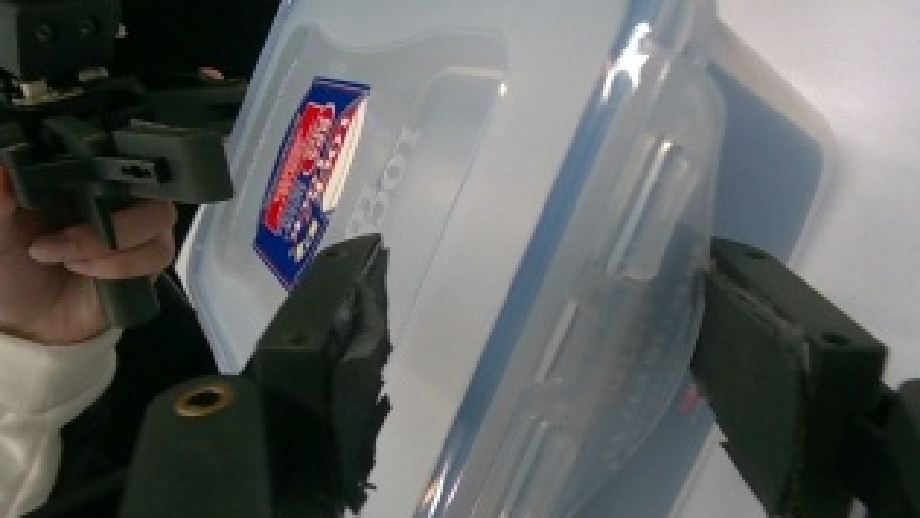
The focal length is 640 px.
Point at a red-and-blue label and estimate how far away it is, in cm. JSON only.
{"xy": [321, 141], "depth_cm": 16.4}
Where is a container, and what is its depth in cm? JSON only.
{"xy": [478, 117], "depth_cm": 11.0}
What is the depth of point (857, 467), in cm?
6.6
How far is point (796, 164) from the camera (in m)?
0.125
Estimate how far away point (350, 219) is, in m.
0.139
